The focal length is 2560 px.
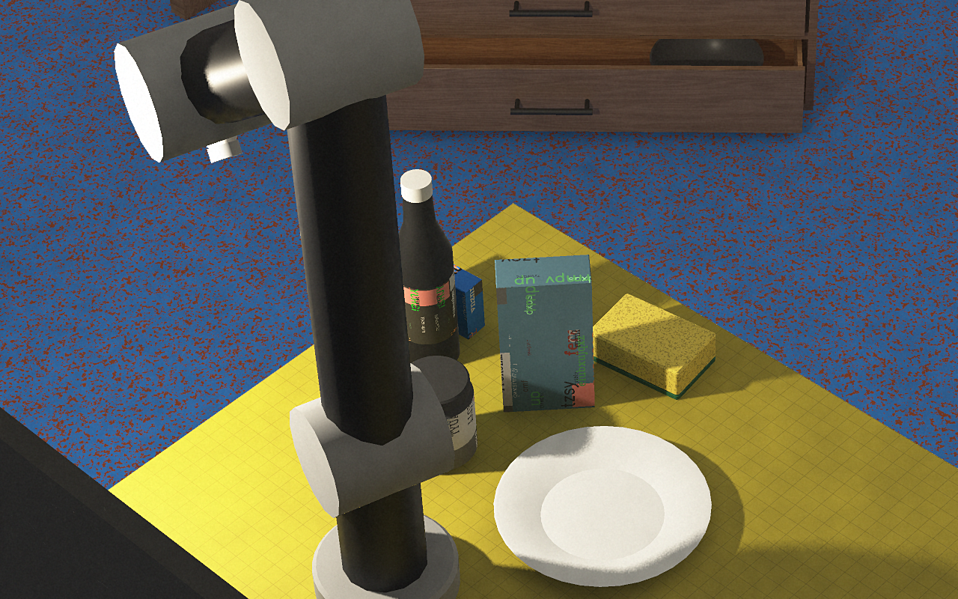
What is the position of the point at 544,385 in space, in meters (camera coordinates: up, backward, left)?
(-0.084, -2.518, -0.064)

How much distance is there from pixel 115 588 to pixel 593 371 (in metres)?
0.772

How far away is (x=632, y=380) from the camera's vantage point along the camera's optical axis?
8.422 ft

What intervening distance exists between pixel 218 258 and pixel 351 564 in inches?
74.02

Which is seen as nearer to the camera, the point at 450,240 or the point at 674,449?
the point at 674,449

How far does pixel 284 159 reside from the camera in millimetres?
4330

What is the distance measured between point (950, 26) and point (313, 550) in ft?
7.950

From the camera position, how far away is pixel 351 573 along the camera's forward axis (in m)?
2.333

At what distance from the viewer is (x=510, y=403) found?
253.3 cm

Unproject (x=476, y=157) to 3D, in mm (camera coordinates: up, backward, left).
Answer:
(239, -4309, 4)

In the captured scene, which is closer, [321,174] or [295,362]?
[321,174]

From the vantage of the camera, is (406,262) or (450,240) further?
(450,240)

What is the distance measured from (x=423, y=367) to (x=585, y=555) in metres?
0.241

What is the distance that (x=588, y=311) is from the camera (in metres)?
2.453

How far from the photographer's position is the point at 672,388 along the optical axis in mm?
2535

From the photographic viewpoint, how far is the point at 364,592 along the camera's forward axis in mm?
2333

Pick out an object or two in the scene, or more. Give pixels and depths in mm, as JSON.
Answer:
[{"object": "plate", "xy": [602, 506], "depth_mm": 2438}, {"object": "box", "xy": [545, 332], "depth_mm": 2470}]

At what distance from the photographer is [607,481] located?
96.91 inches
